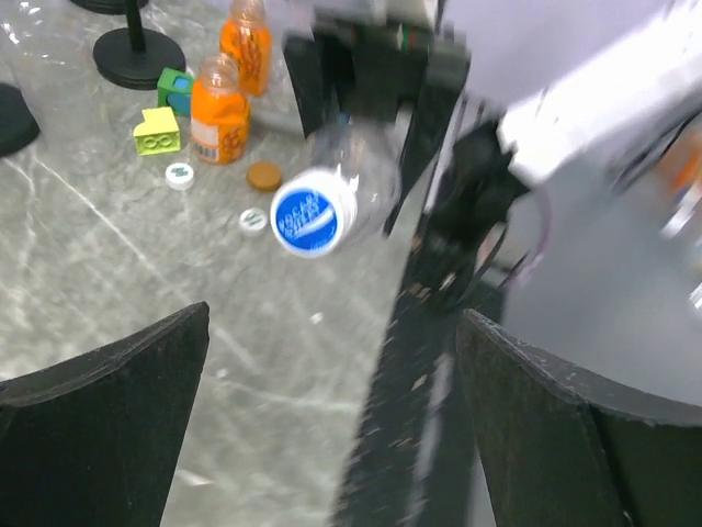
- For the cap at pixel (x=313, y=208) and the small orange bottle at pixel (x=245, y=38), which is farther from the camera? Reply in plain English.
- That would be the small orange bottle.
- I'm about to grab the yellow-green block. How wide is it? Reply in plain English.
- roughly 4.6 cm
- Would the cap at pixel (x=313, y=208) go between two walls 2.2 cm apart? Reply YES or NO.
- NO
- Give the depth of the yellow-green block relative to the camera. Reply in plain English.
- Roughly 47.8 cm.
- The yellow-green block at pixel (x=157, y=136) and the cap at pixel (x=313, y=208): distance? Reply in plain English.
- roughly 39.6 cm
